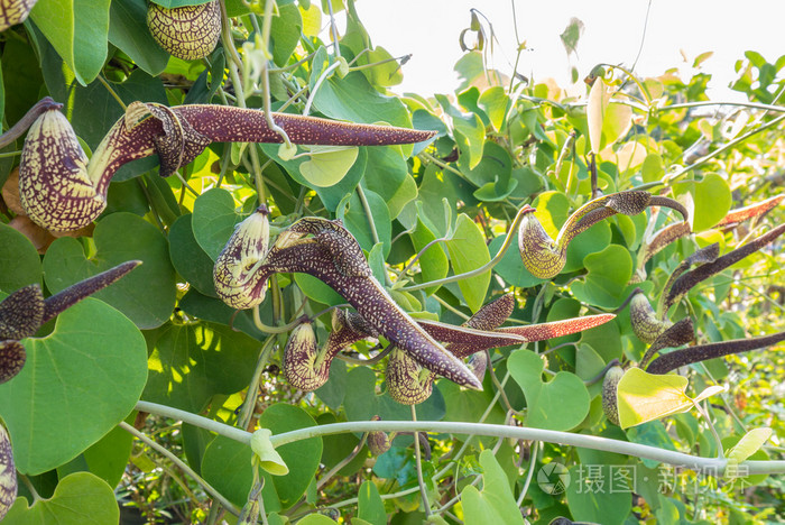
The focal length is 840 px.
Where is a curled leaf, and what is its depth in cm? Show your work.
Pixel: (654, 396)
Edge pixels: (617, 401), (723, 388)
Size in pixels = √((723 − 617)² + (401 − 388)²) = 107 px
True size ≈ 3.8 cm
Distance from the camera = focal length × true size / size in pixels = 840 × 3.8 / 107 = 29.8 cm
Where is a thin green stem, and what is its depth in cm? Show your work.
Pixel: (482, 267)
Edge pixels: (407, 291), (524, 214)
Size in pixels = √((524 − 407)² + (291 − 214)²) = 140 px
True size ≈ 5.2 cm
Distance from the camera = focal length × true size / size in pixels = 840 × 5.2 / 140 = 31.2 cm
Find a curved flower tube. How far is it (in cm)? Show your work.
Pixel: (158, 135)
Edge pixels: (20, 172), (431, 131)
Size in pixels = √((431 − 20)² + (172 − 131)²) = 413 px
True size ≈ 12.4 cm
Distance from the camera = focal length × true size / size in pixels = 840 × 12.4 / 413 = 25.2 cm
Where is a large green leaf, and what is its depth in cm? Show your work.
Pixel: (116, 250)
Edge pixels: (53, 242), (176, 289)
Size in pixels = √((176 − 53)² + (289 − 242)²) = 132 px
True size ≈ 5.2 cm
Distance from the camera = focal length × true size / size in pixels = 840 × 5.2 / 132 = 33.1 cm
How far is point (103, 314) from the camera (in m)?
0.266
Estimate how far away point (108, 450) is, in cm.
31.9
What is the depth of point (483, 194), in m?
0.482
